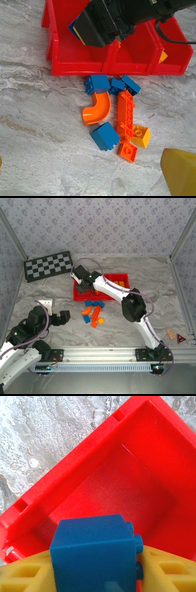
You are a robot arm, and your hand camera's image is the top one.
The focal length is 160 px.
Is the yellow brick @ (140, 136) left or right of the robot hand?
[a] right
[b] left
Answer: [a]
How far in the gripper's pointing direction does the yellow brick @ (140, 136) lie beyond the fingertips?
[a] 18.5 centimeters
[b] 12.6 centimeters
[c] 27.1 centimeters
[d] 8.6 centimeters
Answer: [a]
